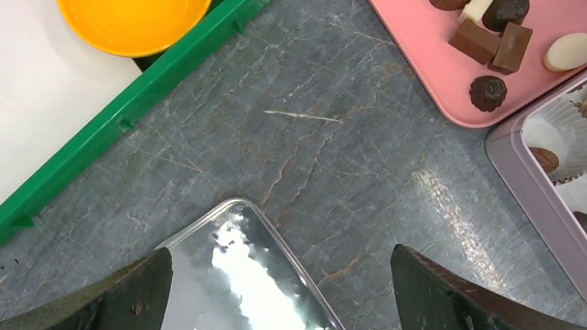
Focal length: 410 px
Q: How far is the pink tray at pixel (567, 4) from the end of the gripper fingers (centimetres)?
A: 35.2cm.
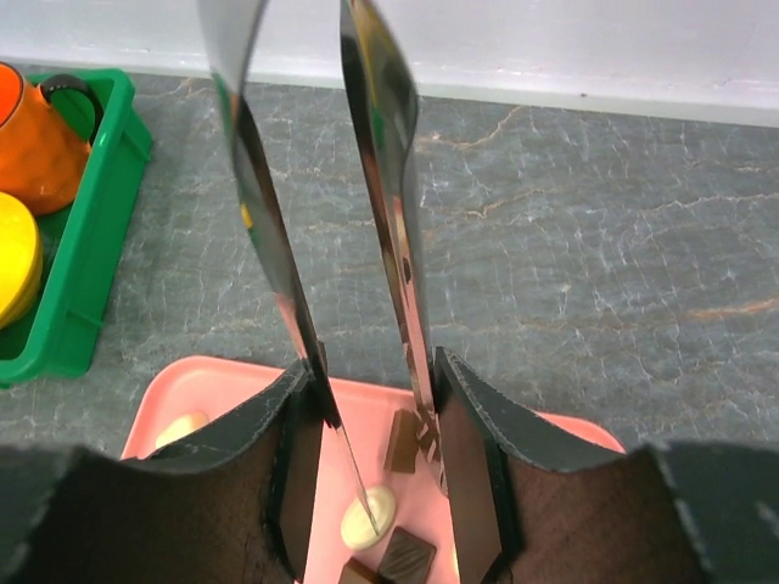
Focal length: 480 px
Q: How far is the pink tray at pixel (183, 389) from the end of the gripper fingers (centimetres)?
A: 22.3cm.
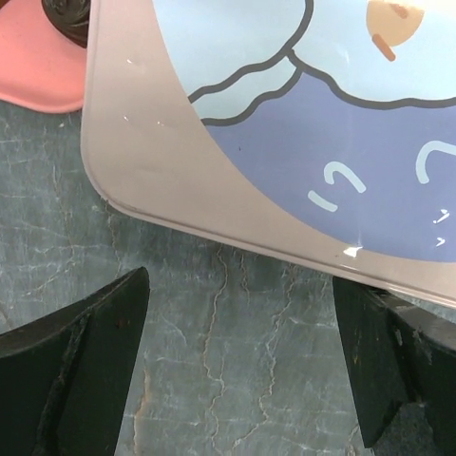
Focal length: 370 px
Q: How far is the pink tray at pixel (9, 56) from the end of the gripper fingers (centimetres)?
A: 13.5cm.
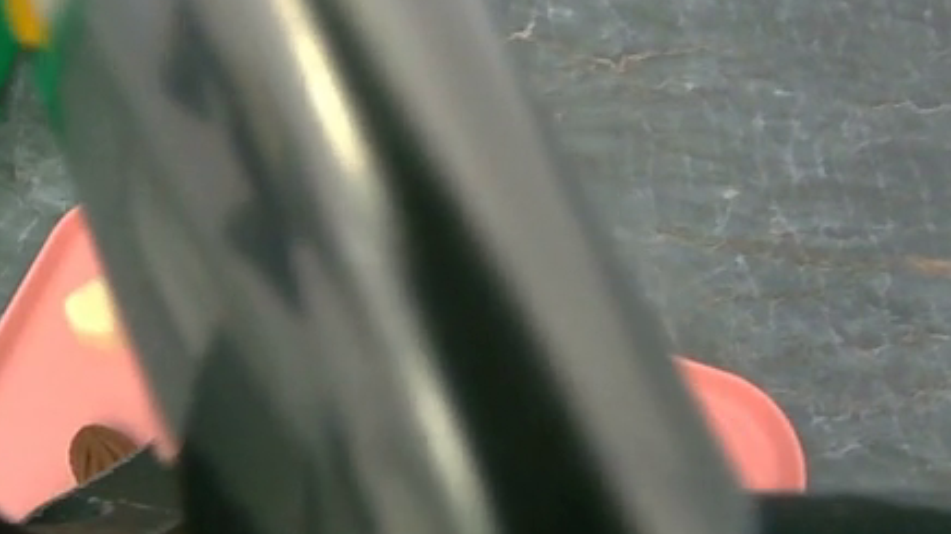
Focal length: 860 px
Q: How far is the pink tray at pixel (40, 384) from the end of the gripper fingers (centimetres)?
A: 22.6cm.
